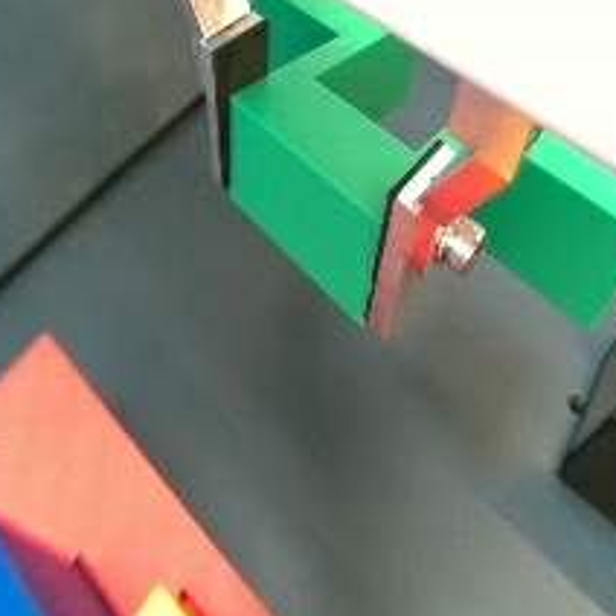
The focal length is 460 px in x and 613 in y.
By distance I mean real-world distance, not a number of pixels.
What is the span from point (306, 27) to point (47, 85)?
6.36 inches

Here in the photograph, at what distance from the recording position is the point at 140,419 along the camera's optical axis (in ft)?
0.712

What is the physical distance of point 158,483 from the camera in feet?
0.489

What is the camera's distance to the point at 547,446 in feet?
0.708

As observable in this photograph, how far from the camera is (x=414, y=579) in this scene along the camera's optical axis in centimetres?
18.9

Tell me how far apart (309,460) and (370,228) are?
10.7 centimetres

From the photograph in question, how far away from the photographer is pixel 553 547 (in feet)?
0.643

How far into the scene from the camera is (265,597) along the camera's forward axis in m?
0.184

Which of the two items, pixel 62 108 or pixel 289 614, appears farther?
pixel 62 108

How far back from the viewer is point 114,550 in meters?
0.140

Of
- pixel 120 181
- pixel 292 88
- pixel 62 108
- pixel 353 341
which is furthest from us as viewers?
pixel 120 181

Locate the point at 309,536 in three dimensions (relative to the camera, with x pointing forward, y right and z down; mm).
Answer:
(196, 1, 74)

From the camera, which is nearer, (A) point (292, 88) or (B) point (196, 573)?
(B) point (196, 573)

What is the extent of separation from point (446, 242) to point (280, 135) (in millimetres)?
59

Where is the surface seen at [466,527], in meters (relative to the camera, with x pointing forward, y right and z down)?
(0.199, 0.068, 0.071)

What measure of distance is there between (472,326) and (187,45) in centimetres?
22.9

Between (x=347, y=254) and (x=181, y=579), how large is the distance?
0.299 feet

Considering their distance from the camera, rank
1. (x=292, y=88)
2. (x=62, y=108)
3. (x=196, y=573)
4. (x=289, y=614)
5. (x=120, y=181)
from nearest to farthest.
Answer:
(x=196, y=573), (x=292, y=88), (x=289, y=614), (x=62, y=108), (x=120, y=181)

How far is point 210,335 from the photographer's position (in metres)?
0.238

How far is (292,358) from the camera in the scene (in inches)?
9.18

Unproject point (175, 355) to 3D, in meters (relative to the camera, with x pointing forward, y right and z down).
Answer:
(0.233, -0.069, 0.019)

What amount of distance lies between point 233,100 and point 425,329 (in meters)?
0.138
